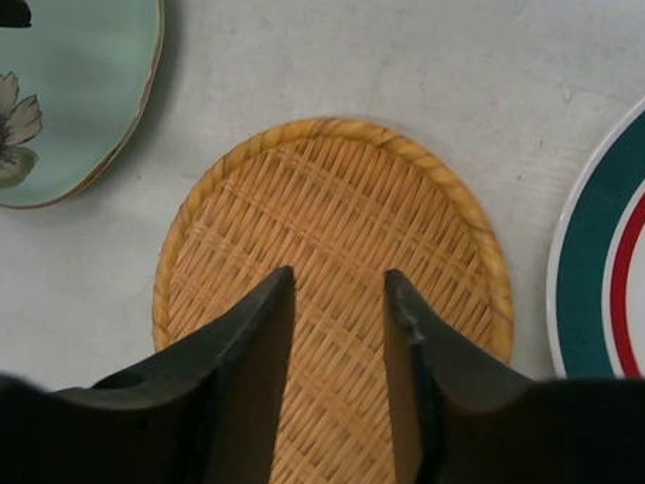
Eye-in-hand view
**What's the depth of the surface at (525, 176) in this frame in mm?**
233

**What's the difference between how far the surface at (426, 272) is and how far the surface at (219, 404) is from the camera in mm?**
161

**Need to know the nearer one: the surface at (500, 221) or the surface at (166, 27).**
surface at (500, 221)

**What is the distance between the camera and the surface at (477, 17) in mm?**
245

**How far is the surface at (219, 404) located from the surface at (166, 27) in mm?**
302

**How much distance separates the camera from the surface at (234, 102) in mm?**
302

